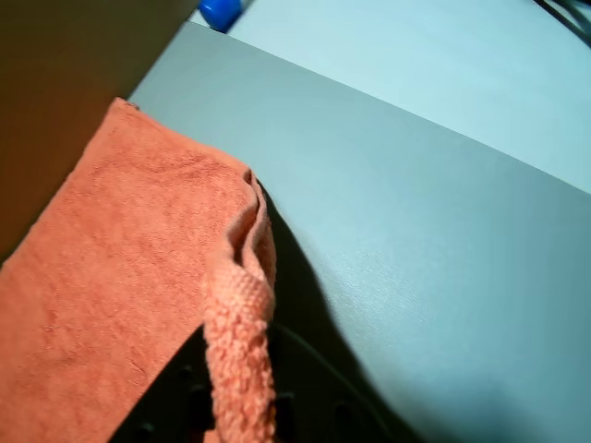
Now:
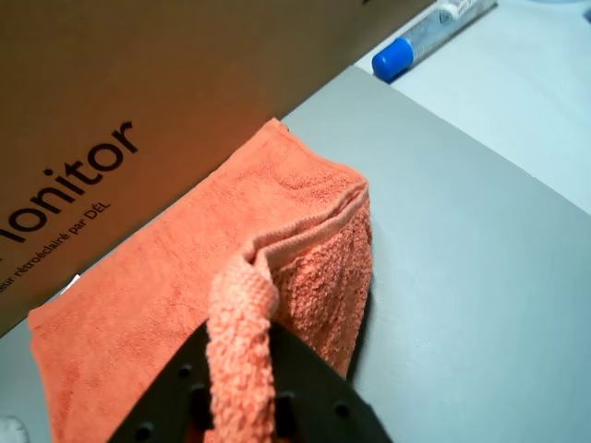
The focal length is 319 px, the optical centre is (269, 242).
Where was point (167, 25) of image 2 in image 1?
out of view
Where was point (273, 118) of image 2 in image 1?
[117, 98]
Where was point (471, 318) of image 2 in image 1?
[338, 255]
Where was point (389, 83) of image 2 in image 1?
[225, 32]
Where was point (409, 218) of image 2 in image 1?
[269, 170]
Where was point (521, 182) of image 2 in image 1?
[362, 105]
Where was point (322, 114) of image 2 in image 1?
[169, 82]
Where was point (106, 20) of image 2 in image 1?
out of view
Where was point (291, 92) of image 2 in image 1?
[127, 65]
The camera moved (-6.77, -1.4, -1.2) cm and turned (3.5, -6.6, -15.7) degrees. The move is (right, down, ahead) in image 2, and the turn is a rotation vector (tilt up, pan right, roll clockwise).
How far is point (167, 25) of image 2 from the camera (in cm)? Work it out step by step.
In image 1: out of view, so can't triangulate
Depth by eye ≈ 22.1 cm
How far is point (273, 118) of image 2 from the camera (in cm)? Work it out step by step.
In image 1: (117, 98)
Lens distortion: small
Corrected for the turn = (117, 98) rotated by (-3.5, 6.6, 15.7) degrees = (201, 97)
Parallax in x = 201 - 273 = -72 px
Pixels from centre = 201 - 269 = -68 px
Depth = (focal length × move right - pixels from centre × move ahead) / parallax = (319 × (-6.77) - (-68) × (-1.2)) / (-72) = (-2159.63 - 81.6) / (-72) = -2241.23 / (-72) = 31.1 cm
